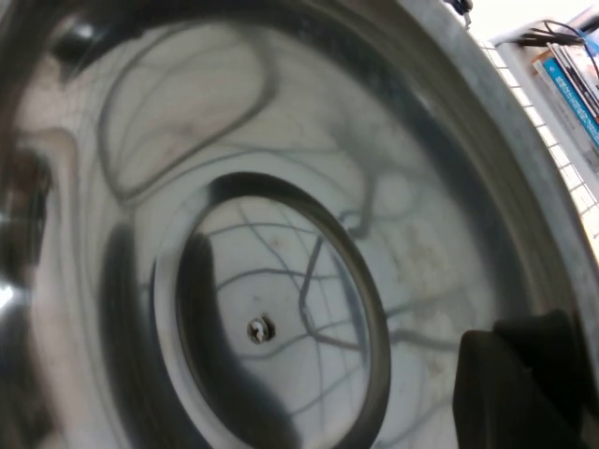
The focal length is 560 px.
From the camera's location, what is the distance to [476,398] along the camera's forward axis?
0.309 feet

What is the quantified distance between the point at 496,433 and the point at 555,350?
3.3 cm

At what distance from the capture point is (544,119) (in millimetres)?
1001

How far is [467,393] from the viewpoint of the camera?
104mm

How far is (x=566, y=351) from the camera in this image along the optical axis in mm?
100

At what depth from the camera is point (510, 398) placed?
8.4cm

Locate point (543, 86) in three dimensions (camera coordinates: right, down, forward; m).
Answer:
(0.458, -0.270, 1.057)

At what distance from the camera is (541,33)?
3.504ft

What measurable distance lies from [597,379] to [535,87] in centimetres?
106.0

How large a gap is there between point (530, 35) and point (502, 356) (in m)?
1.101

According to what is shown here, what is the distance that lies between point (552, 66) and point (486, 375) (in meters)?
1.172

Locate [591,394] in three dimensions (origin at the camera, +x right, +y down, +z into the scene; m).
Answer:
(0.046, 0.026, 0.089)

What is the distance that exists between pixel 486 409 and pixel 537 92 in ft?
3.507

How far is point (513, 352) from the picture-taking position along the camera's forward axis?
0.101m

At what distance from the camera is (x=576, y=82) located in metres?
1.115

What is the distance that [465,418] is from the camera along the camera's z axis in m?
0.104

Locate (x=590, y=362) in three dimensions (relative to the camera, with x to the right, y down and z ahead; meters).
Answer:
(0.049, 0.022, 0.095)
